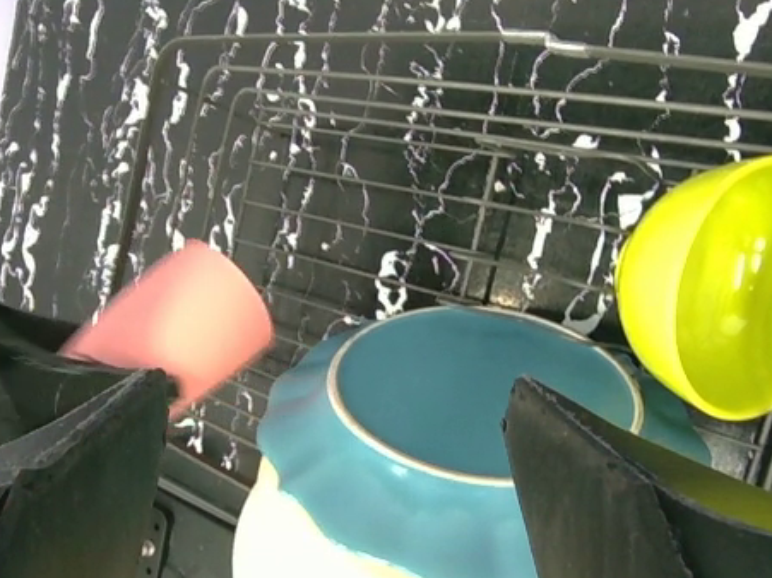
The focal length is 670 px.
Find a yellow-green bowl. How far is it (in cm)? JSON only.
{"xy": [733, 284], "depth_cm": 31.1}
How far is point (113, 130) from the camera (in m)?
0.636
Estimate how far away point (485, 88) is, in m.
0.426
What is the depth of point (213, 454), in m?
0.550
